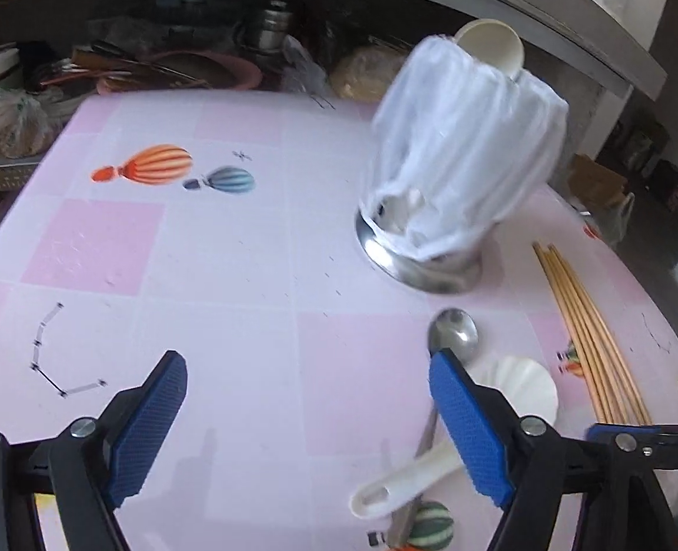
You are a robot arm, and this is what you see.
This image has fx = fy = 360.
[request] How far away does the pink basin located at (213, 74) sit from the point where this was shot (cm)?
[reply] About 50.7 cm from the camera.
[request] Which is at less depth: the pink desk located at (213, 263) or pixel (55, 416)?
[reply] The closer one is pixel (55, 416).
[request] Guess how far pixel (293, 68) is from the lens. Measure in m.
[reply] Looks like 0.569 m.
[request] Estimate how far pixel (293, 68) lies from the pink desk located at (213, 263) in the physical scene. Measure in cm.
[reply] Looks like 49.0 cm.
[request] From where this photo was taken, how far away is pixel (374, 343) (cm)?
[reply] It's 23.0 cm away.
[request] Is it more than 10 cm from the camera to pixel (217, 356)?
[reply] Yes.
